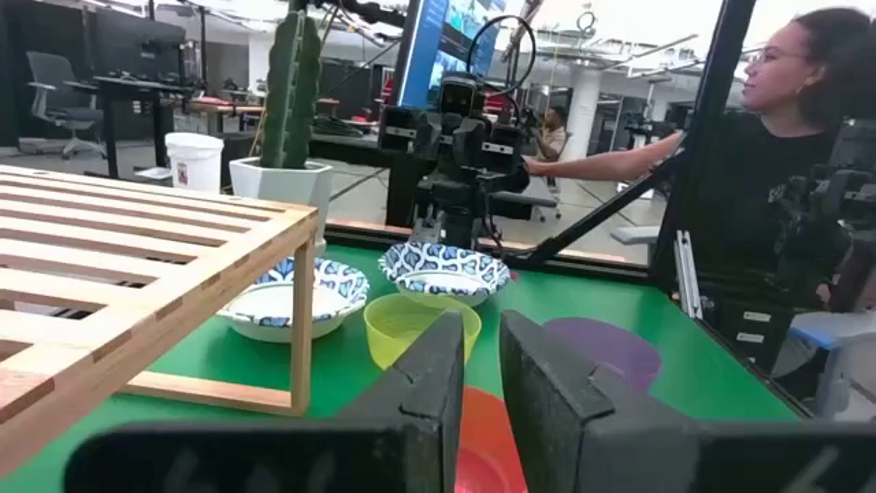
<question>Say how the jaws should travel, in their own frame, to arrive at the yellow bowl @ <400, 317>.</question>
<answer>5.8 centimeters to the left, 18.4 centimeters down, 34.7 centimeters forward</answer>
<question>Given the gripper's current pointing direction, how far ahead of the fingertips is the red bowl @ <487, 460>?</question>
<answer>~15.6 centimeters</answer>
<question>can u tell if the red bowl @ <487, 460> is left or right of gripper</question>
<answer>Right</answer>
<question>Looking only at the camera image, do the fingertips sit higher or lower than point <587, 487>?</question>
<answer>Higher</answer>
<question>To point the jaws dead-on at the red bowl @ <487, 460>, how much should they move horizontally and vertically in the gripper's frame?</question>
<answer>2.3 centimeters to the right, 19.9 centimeters down</answer>
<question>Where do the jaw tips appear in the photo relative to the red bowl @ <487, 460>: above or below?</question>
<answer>Above</answer>
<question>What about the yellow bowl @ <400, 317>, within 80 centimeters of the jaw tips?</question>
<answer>Yes</answer>
